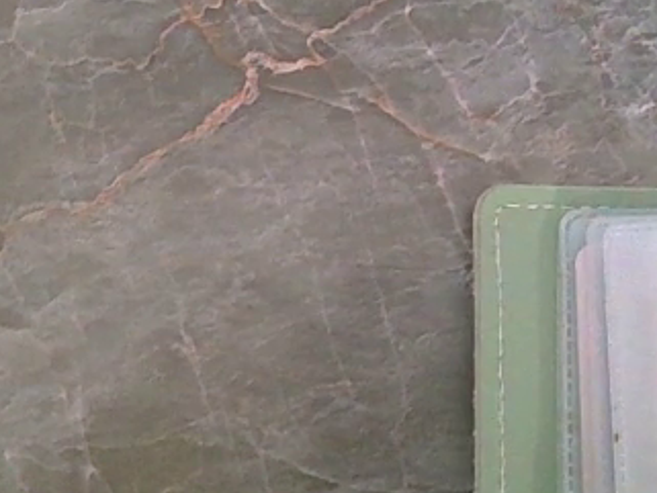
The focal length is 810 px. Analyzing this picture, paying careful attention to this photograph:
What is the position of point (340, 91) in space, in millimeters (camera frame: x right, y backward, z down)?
(2, -142, -28)

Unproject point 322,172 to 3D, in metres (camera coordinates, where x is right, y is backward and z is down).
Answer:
(-0.001, -0.141, -0.013)

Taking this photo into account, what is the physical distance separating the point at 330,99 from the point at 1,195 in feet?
0.204

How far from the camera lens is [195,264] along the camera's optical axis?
0.140m

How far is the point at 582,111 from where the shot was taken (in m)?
0.139

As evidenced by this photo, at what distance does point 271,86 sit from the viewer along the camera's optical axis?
14.3 centimetres

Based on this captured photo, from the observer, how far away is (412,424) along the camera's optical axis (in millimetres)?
135

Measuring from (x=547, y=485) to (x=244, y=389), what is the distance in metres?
0.052

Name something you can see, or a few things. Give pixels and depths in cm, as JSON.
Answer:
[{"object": "open card holder", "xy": [518, 430], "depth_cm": 13.4}]

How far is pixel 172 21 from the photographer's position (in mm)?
146

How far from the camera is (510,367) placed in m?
0.135

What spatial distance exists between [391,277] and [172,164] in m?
0.044

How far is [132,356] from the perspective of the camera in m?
0.139

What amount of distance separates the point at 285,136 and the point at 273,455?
0.055 m

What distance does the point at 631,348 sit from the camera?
133 mm
